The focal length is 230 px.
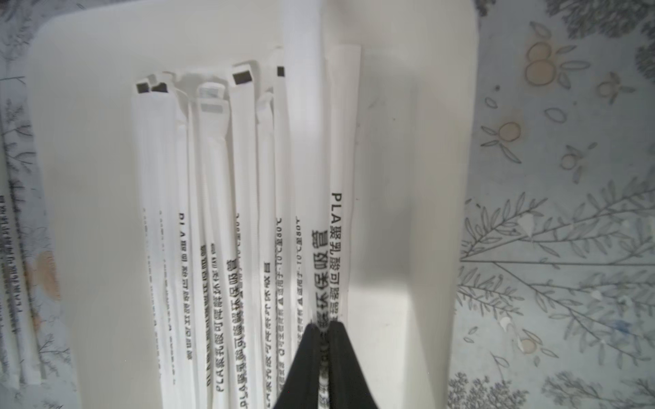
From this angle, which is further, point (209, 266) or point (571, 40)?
point (209, 266)

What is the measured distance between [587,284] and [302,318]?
135 millimetres

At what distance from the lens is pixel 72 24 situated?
97 mm

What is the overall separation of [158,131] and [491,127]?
17.2cm

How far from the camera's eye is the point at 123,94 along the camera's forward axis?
12.9 cm

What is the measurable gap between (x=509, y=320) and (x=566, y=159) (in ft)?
0.243

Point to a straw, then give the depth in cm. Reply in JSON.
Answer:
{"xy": [342, 177], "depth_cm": 11.5}

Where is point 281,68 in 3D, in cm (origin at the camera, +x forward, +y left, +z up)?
(11.1, 2.0, 6.1)

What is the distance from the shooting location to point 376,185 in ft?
0.376

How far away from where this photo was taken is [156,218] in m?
0.140

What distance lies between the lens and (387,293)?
121 millimetres

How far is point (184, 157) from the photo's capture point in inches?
5.06

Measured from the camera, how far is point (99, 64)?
0.114 m

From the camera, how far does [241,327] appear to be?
0.137 meters

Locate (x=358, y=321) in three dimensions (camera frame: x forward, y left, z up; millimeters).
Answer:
(126, -19, -60)

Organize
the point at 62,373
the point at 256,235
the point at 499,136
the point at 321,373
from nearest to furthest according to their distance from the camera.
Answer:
the point at 321,373
the point at 499,136
the point at 256,235
the point at 62,373

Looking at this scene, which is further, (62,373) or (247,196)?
(62,373)

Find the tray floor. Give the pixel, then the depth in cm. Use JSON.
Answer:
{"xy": [408, 177], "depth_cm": 11.1}

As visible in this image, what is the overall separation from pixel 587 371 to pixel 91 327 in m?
0.254
